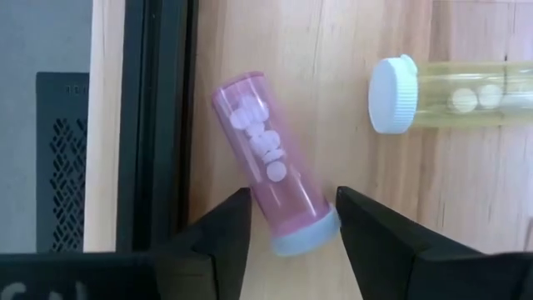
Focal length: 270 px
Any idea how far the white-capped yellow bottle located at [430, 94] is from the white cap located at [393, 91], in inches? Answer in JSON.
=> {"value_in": 1.2}
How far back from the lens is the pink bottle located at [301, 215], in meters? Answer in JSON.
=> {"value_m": 0.096}
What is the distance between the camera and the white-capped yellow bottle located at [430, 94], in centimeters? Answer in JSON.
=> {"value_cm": 10.8}
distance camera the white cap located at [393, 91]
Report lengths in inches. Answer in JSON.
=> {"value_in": 3.5}
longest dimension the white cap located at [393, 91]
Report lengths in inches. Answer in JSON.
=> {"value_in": 1.0}
